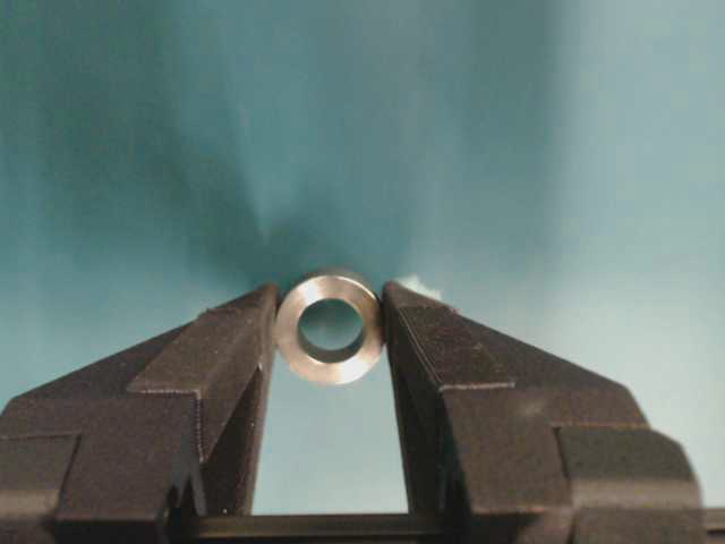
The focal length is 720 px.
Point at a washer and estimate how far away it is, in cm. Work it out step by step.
Pixel: (329, 365)
Edges: (327, 274), (327, 383)
Apparent size = 383 − 274 = 109 px
Actual size ≈ 2.5 cm
Distance = focal length × actual size / apparent size = 720 × 2.5 / 109 = 16.5 cm
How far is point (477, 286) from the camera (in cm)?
15.7
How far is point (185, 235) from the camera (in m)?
0.153
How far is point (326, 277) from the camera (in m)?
0.162
